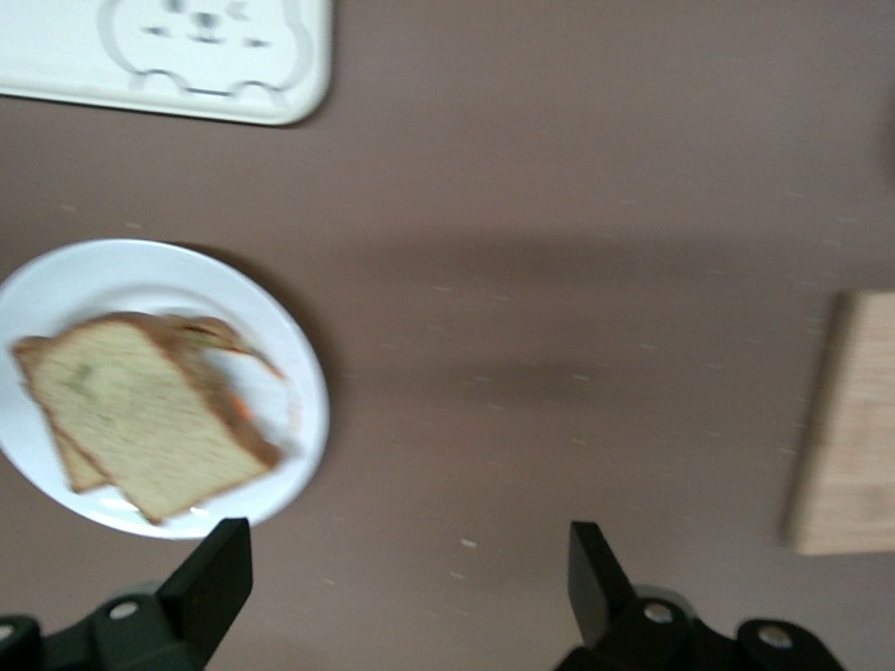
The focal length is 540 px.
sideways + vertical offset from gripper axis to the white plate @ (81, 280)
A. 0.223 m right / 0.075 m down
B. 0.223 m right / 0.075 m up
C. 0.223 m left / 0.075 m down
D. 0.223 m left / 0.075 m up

D

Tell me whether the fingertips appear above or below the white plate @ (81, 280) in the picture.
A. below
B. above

A

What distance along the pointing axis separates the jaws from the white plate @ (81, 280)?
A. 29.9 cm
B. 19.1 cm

B

